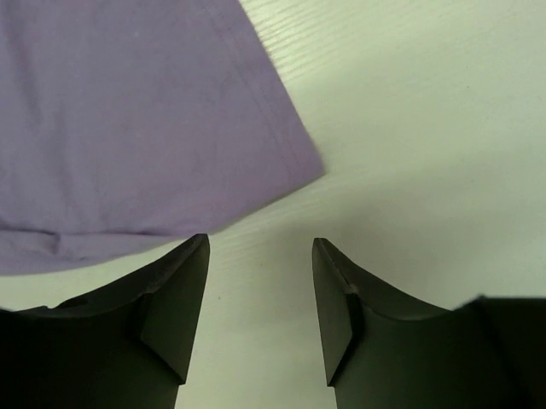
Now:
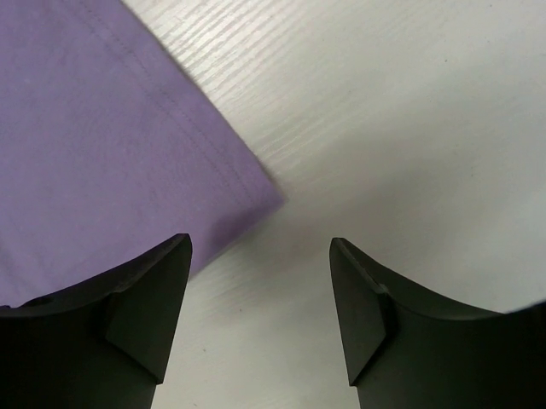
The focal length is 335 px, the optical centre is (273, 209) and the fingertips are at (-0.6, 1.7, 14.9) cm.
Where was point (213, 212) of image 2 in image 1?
[262, 171]
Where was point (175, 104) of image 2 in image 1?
[253, 77]
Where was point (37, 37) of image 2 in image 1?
[158, 2]
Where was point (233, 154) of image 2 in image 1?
[290, 127]
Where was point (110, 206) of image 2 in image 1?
[174, 151]
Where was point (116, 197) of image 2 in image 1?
[182, 144]
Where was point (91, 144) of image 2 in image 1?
[175, 95]
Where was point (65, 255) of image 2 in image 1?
[120, 187]
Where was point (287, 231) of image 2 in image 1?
[320, 199]
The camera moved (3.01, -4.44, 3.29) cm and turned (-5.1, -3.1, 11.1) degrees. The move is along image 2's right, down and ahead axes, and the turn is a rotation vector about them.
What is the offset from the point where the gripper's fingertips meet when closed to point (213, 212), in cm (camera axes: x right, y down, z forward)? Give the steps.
Same point in image 1: (262, 171)
Lens distortion: small
Corrected for the turn = (262, 171) rotated by (5.1, 3.1, -11.1) degrees = (270, 142)
Disparity in y = 142 − 212 = -70 px
Pixels from centre = 142 − 209 = -67 px
Depth = (focal length × move down − pixels from centre × move ahead) ÷ disparity = (335 × (-4.44) − (-67) × 3.29) ÷ (-70) = (-1487.4 − (-220.43)) ÷ (-70) = -1266.97 ÷ (-70) = 18.1 cm
Right of the camera = (x − centre x) × depth ÷ focal length = (213 − 273) × 18.1 ÷ 335 = -3.2 cm
Down from the camera = (y − centre y) × depth ÷ focal length = (212 − 209) × 18.1 ÷ 335 = 0.2 cm
Offset = (right, down, depth) − fingertips = (-3.2, 0.2, 18.1) − (-0.6, 1.7, 14.9) = (-2.6, -1.5, 3.2) cm
Is that point where the fingertips would close? no
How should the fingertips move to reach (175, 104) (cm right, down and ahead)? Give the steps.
Same point in image 1: (253, 77)
Lens distortion: small
Corrected for the turn = (253, 77) rotated by (5.1, 3.1, -11.1) degrees = (242, 47)
Disparity in x = 242 − 175 = 67 px
Pixels from centre = 242 − 273 = -31 px
Depth = (focal length × move right − pixels from centre × move ahead) ÷ disparity = (335 × 3.01 − (-31) × 3.29) ÷ 67 = (1008.35 − (-101.99)) ÷ 67 = 1110.34 ÷ 67 = 16.6 cm
Right of the camera = (x − centre x) × depth ÷ focal length = (175 − 273) × 16.6 ÷ 335 = -4.9 cm
Down from the camera = (y − centre y) × depth ÷ focal length = (104 − 209) × 16.6 ÷ 335 = -5.2 cm
Offset = (right, down, depth) − fingertips = (-4.9, -5.2, 16.6) − (-0.6, 1.7, 14.9) = (-4.3, -6.9, 1.7) cm
Is that point where the fingertips would close? no
